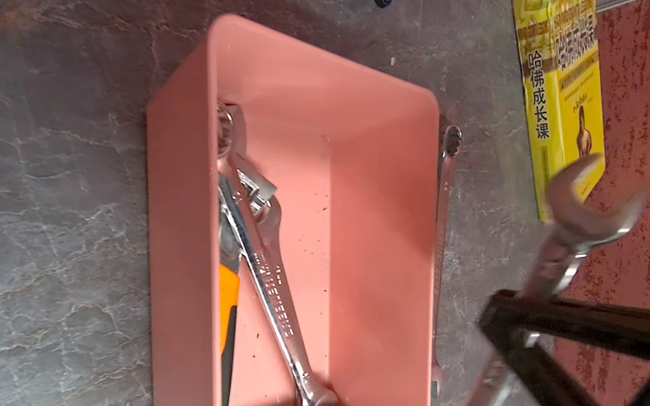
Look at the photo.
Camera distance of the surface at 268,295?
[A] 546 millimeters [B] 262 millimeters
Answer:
B
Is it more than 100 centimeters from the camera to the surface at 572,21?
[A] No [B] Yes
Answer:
A
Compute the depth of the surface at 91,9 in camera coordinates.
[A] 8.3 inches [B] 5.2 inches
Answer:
A
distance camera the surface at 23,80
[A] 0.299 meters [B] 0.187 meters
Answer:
B
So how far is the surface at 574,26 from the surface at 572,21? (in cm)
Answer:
0.9 centimeters.
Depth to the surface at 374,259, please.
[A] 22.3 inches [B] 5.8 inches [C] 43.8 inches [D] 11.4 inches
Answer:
D
